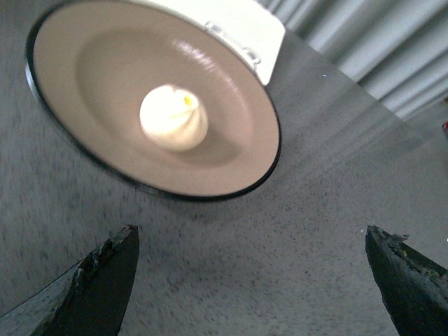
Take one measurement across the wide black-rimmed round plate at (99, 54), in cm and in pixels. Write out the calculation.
Real size: about 21.1 cm
Opposite edges: (33, 29), (273, 167)
Size in the image = sqrt((273 - 33)^2 + (167 - 29)^2) = 277 px
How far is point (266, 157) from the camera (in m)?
0.258
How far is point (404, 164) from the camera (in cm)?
52.7
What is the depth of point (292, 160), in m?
0.356
